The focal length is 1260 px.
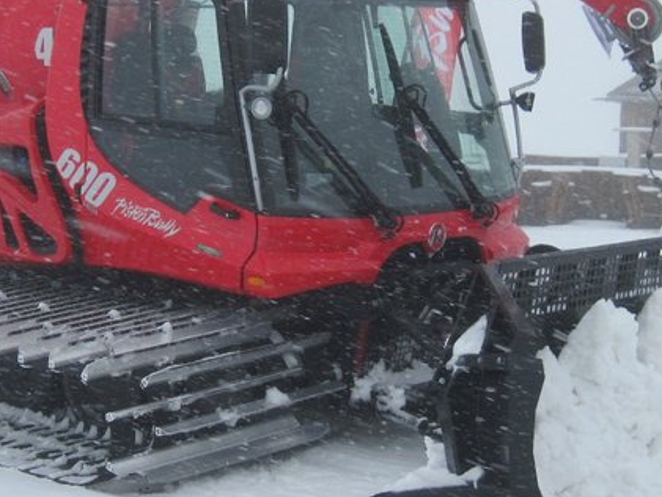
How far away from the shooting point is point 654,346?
4770mm

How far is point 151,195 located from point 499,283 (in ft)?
6.30

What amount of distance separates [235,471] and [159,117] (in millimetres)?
1606

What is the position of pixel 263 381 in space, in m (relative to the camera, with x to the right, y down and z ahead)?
(-0.28, 0.55, 5.22)

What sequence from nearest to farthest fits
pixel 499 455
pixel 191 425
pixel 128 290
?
pixel 499 455
pixel 191 425
pixel 128 290

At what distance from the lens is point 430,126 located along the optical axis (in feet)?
18.7

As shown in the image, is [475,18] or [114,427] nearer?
[114,427]

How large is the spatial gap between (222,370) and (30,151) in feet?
5.43

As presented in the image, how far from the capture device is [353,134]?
553cm

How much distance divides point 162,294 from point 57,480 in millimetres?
1170

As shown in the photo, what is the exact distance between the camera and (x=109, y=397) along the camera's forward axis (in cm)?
524

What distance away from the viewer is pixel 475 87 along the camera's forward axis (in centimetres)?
618

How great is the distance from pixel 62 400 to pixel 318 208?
1.49m

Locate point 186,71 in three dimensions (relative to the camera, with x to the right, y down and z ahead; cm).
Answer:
(-65, -79, 561)

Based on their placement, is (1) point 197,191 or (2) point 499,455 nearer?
(2) point 499,455

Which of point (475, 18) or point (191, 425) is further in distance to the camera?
point (475, 18)

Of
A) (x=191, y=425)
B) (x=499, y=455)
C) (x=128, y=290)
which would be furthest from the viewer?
(x=128, y=290)

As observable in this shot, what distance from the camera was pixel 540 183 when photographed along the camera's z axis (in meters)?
17.7

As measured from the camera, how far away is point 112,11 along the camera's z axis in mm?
5831

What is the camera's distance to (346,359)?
5643 millimetres

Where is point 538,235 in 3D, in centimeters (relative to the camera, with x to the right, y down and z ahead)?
(260, -17, 1612)

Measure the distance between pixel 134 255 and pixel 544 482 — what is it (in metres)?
2.37

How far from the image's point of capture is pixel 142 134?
5705 millimetres
